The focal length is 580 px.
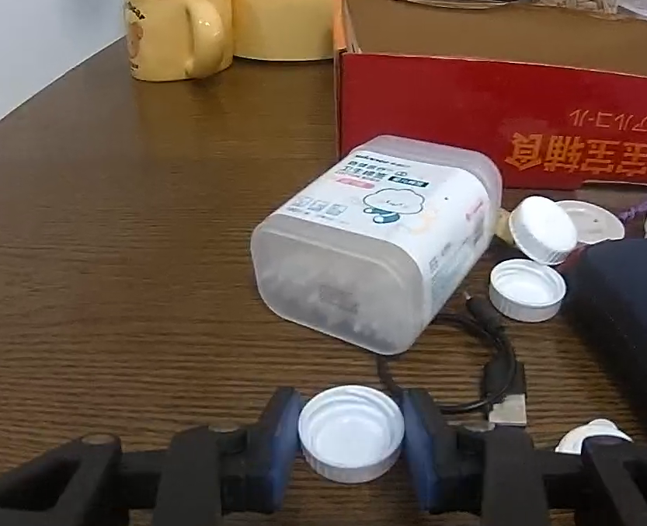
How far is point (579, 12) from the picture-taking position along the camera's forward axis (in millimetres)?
445

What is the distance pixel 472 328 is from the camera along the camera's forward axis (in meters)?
0.20

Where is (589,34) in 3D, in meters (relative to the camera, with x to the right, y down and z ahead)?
(0.238, -0.207, 0.456)

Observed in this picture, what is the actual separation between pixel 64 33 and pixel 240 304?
730 mm

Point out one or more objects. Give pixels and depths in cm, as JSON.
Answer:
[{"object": "white bottle cap", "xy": [350, 434], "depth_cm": 13.2}]

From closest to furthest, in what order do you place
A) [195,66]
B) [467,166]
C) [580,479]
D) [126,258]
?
[580,479]
[467,166]
[126,258]
[195,66]

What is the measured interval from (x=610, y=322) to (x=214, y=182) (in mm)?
214

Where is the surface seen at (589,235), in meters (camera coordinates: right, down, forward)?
(0.121, -0.012, 0.245)

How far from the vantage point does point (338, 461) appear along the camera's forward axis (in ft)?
0.42

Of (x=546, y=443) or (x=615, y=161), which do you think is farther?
(x=615, y=161)

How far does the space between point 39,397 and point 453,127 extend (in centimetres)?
22.2

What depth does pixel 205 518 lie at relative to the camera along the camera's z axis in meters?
0.07

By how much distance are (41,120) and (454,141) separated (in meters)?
0.32

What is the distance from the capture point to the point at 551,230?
22.3 cm

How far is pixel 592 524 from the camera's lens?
0.08 metres

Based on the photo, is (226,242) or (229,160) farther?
(229,160)

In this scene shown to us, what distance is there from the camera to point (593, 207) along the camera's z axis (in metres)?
0.27

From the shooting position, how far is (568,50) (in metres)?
0.47
